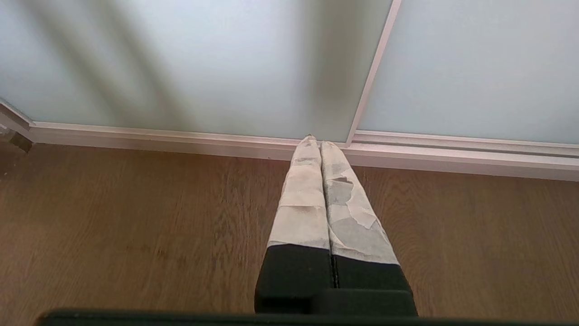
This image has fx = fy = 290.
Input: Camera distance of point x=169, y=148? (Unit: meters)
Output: Relative to the camera, point x=169, y=148 sits at a depth of 0.788 meters.
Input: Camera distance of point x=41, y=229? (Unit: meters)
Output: Relative to the camera, point x=41, y=229 sits at a depth of 0.704 meters.
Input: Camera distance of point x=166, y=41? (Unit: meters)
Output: Relative to the camera, point x=166, y=41 sits at a depth of 0.480 meters.
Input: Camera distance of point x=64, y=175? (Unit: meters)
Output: Relative to the camera, point x=64, y=175 sits at a depth of 0.768 meters.
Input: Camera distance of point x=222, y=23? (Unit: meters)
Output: Relative to the camera, point x=222, y=23 sits at a depth of 0.440 meters.
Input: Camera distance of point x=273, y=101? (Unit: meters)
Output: Relative to the camera, point x=273, y=101 sits at a depth of 0.598 meters.
